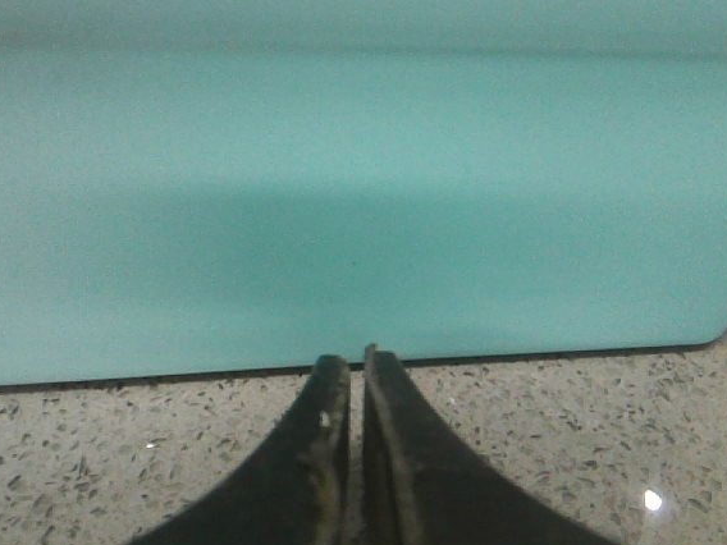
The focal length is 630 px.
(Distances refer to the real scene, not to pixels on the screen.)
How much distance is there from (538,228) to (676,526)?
72 millimetres

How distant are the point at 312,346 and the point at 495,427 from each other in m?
0.049

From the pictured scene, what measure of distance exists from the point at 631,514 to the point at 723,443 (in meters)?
0.037

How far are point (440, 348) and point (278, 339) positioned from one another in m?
0.042

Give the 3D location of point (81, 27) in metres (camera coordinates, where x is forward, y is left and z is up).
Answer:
(0.095, 0.043, 0.037)

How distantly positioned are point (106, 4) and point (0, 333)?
0.259ft

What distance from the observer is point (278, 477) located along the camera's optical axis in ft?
0.234

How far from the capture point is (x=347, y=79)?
0.352 feet

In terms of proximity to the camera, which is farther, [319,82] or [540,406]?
[540,406]

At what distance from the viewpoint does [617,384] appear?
6.74 inches

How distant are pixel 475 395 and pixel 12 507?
0.107 meters

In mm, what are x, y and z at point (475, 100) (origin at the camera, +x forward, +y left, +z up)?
(114, -20, 31)

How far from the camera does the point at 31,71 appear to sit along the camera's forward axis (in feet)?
0.324

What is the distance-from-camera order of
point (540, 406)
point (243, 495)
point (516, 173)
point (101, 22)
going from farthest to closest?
point (540, 406), point (516, 173), point (101, 22), point (243, 495)

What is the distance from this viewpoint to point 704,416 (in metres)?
0.166

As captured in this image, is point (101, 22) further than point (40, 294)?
No

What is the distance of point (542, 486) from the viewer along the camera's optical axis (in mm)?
146

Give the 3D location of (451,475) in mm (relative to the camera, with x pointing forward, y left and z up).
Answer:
(73, -10, -23)

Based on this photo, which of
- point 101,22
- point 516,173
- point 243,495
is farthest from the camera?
point 516,173

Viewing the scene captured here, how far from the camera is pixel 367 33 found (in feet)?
0.333

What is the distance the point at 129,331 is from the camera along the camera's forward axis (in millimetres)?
142

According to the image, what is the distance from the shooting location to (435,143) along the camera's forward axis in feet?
0.390

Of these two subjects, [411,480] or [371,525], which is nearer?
[411,480]
